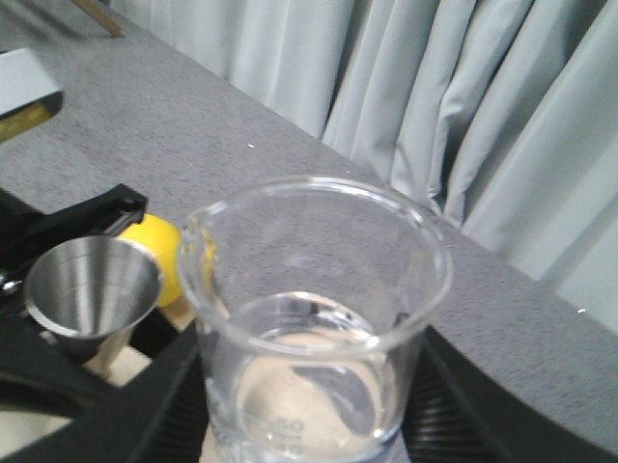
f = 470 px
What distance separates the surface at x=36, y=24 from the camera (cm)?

71.8

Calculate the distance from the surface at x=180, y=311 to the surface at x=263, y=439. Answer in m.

0.282

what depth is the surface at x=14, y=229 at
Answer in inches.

7.8

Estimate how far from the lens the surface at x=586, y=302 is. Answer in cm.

53.6

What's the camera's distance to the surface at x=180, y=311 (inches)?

14.6

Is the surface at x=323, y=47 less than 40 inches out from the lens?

Yes

